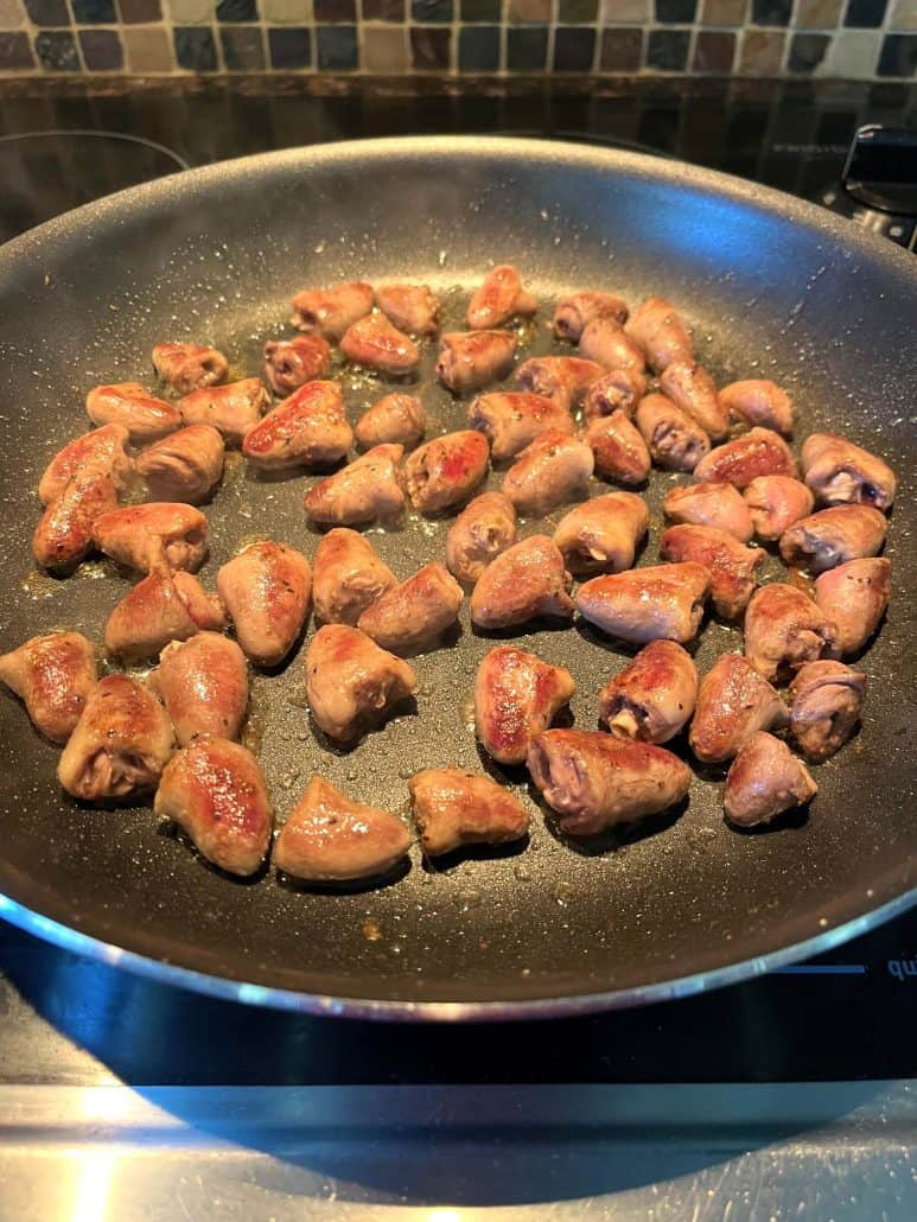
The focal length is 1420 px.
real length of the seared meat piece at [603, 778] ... 1.5 inches
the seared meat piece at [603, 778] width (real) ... 0.9 inches
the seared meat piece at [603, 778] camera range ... 13.2 inches
